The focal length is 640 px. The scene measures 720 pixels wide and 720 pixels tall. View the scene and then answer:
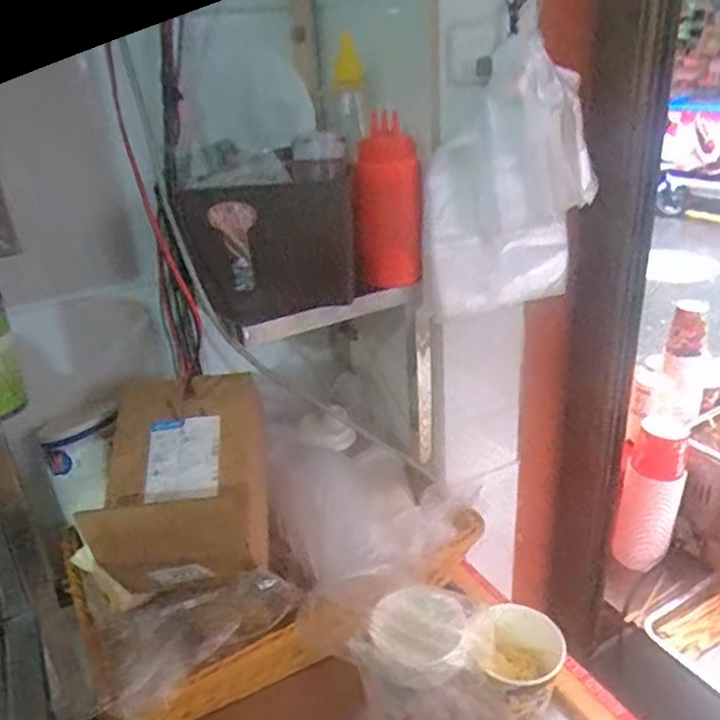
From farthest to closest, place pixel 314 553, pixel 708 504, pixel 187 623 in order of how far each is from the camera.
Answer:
pixel 708 504 > pixel 314 553 > pixel 187 623

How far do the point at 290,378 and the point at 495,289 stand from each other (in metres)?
0.33

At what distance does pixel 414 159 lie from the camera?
26.80 inches

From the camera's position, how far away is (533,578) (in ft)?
3.20

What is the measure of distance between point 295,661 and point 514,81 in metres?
0.62

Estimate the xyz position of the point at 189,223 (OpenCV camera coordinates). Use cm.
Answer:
(-18.0, -14.4, 67.1)

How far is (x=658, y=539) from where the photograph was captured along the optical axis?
126.6 centimetres

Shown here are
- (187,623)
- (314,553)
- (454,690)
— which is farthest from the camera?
(314,553)

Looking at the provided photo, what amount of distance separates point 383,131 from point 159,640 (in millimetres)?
549

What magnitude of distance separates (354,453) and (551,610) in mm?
441

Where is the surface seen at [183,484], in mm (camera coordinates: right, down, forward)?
(-180, 127, 648)

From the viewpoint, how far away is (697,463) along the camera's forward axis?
122.1cm

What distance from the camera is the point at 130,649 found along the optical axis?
62.1cm

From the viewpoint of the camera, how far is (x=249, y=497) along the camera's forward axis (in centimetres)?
65.3

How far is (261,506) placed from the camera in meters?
0.68

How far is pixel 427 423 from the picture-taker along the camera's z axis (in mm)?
790

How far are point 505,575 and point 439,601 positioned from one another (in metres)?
0.40

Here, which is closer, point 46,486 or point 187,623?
point 187,623

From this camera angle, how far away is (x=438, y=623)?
0.55 m

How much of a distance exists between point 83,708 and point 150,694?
0.463 feet

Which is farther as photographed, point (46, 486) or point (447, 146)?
point (46, 486)

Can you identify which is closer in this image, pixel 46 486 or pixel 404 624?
pixel 404 624

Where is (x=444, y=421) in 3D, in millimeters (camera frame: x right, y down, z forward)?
(107, 78, 805)
